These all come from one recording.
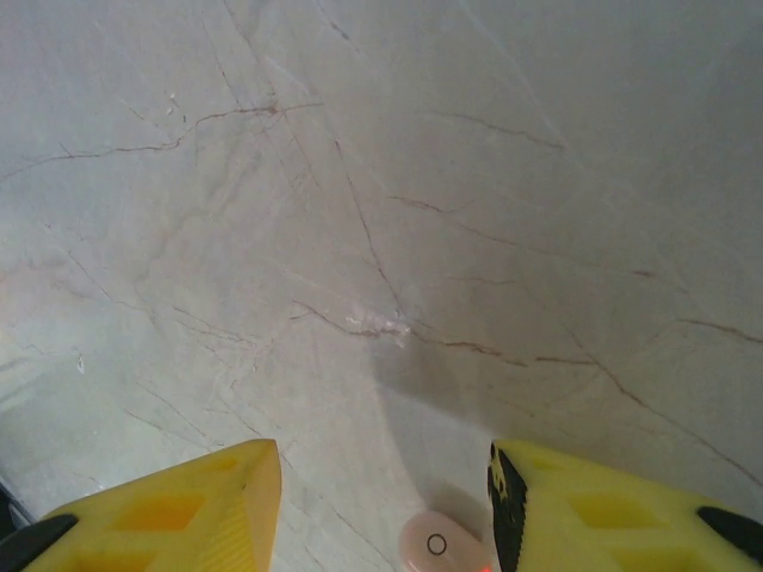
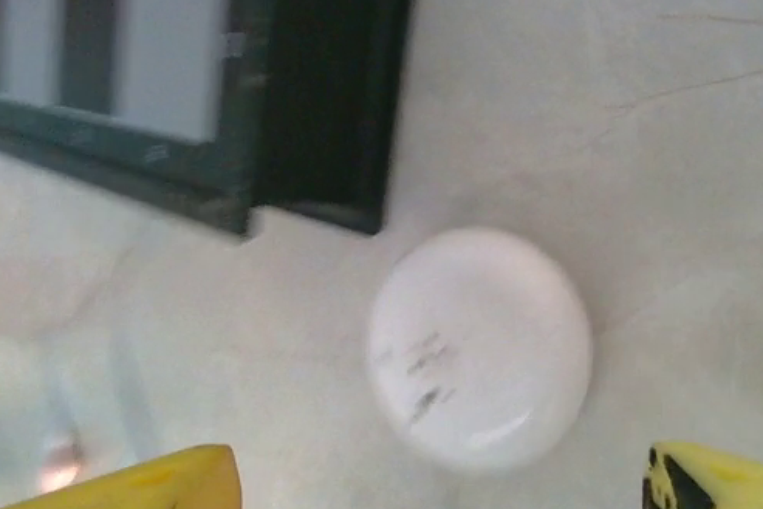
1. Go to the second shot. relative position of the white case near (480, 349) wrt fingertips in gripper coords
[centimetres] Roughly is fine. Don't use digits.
one centimetre to the right, zero centimetres up and three centimetres forward
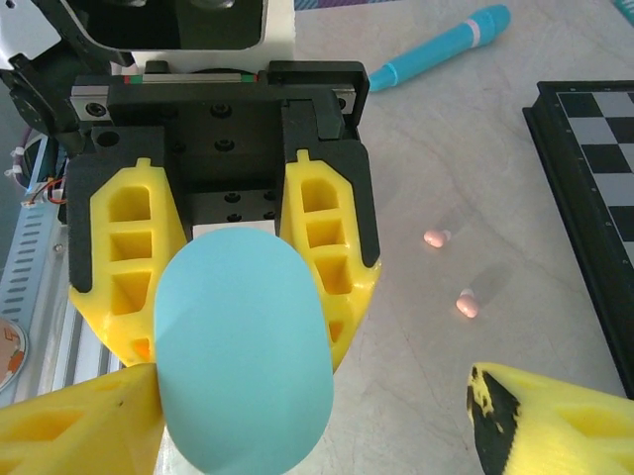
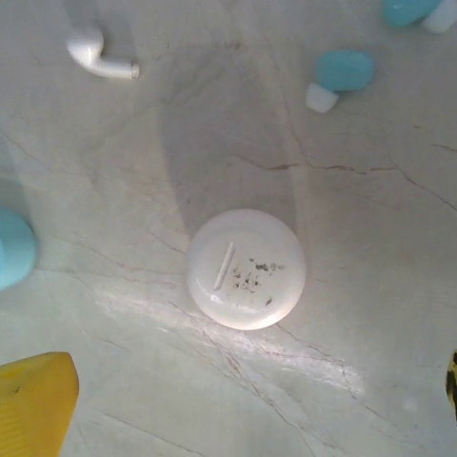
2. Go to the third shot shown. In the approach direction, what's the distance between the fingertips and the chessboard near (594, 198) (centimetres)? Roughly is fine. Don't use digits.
twenty-nine centimetres
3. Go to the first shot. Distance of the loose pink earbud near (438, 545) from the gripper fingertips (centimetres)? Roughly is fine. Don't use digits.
three centimetres
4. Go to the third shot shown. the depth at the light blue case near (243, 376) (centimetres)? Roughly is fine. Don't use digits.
nine centimetres
